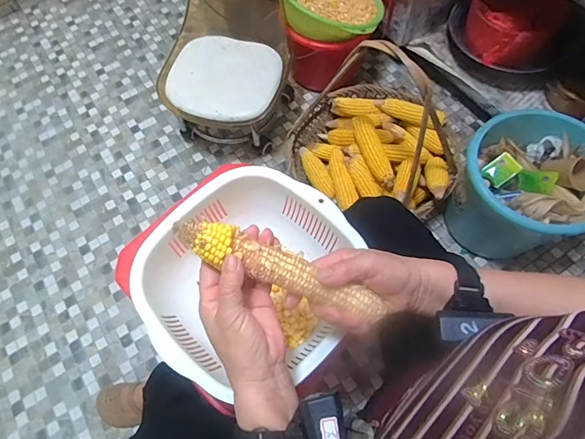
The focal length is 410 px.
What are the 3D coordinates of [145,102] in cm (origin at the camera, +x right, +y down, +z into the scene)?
(-47.6, -38.0, 128.2)

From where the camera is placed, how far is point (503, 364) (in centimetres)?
30.9

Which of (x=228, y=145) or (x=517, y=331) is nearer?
(x=517, y=331)

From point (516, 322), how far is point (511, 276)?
98 mm

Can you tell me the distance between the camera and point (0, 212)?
1.124 m

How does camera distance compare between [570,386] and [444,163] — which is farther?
[444,163]

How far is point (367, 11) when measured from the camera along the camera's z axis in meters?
1.102

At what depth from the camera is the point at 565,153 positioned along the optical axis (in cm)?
92.7

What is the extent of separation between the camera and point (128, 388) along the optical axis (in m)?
0.907

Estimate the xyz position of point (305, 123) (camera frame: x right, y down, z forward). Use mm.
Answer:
(33, -259, 1094)

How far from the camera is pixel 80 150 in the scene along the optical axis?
3.933ft

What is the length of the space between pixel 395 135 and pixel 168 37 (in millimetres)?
865

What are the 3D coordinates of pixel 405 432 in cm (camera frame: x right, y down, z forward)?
(8.5, 16.3, 31.8)

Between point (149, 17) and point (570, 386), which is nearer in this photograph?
point (570, 386)

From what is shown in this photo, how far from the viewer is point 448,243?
3.587 ft

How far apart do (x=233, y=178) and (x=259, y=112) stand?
54.6 cm

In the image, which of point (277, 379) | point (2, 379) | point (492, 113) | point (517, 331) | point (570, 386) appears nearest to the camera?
point (570, 386)

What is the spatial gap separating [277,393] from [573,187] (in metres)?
0.822

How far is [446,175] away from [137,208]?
32.46 inches

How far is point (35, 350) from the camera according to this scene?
97.7 centimetres

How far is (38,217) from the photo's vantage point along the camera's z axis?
3.676 ft

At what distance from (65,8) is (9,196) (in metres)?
0.762

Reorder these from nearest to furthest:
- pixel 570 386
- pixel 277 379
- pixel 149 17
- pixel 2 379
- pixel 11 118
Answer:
pixel 570 386 < pixel 277 379 < pixel 2 379 < pixel 11 118 < pixel 149 17
